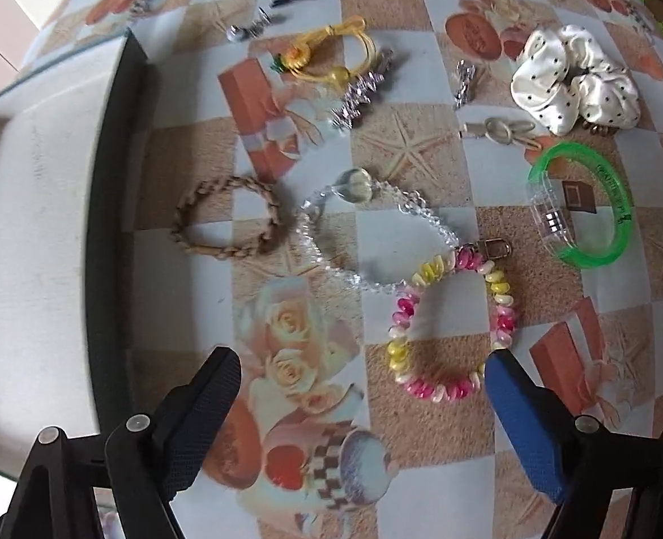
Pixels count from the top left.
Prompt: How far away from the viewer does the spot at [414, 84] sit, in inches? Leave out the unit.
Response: 7.3

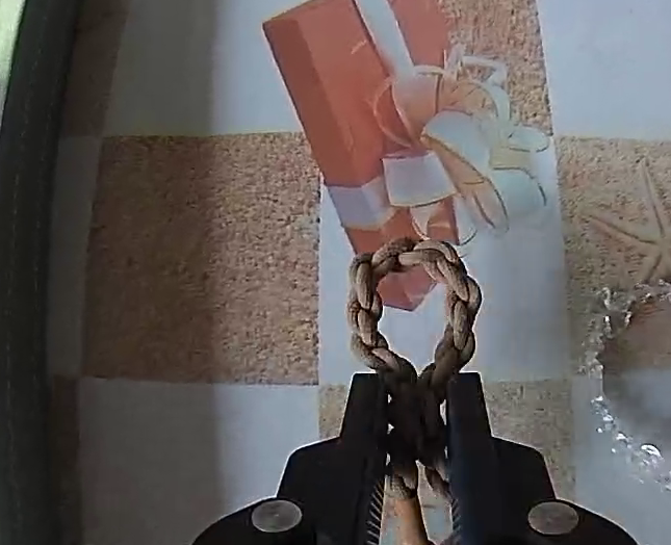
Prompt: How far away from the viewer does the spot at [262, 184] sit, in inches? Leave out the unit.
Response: 6.5

